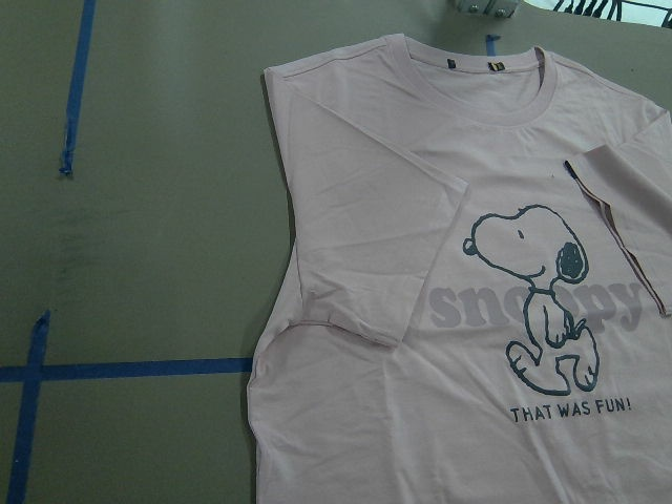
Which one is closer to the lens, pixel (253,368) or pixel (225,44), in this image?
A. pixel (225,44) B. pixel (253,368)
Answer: B
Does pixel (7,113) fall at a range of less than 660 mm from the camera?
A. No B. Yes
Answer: B
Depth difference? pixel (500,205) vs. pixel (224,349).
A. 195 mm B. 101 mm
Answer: B
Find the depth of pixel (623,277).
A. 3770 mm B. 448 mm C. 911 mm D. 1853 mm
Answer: B
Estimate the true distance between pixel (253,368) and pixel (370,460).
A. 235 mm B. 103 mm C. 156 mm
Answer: B
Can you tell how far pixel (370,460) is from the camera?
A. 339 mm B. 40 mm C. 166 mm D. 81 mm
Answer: A
